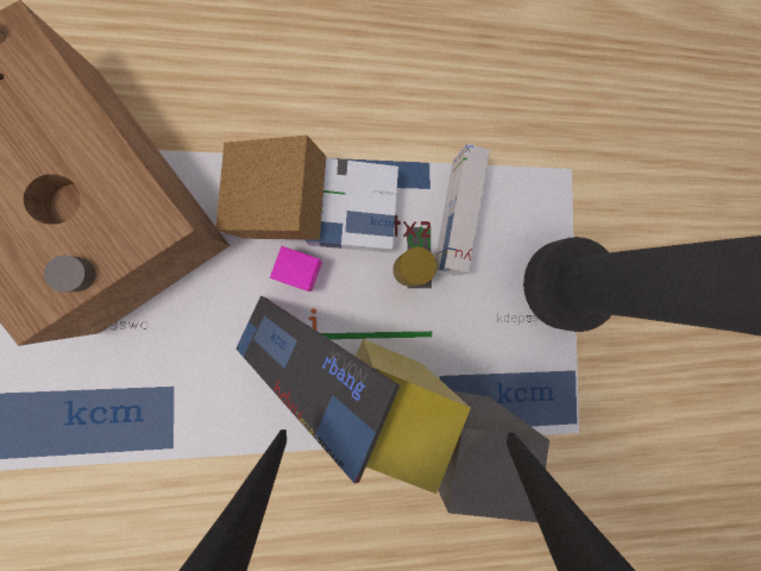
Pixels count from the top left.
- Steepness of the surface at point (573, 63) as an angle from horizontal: 0°
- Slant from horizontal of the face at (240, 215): 22°
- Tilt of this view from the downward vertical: 7°
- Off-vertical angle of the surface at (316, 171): 22°
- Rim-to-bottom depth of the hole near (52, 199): 1.7 cm
